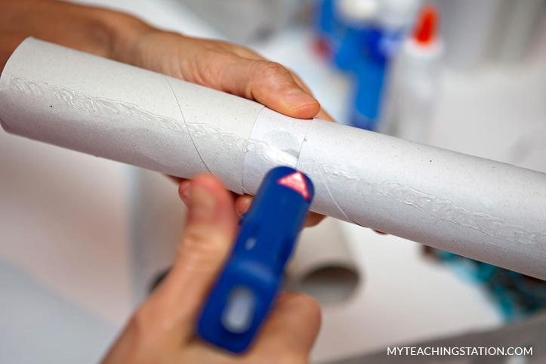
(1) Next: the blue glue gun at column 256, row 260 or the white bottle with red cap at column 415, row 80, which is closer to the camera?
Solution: the blue glue gun
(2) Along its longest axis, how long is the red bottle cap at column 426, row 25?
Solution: 1.3 inches
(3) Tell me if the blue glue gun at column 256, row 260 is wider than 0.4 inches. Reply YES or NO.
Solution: YES
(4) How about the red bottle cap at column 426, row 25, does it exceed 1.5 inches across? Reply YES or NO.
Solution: NO
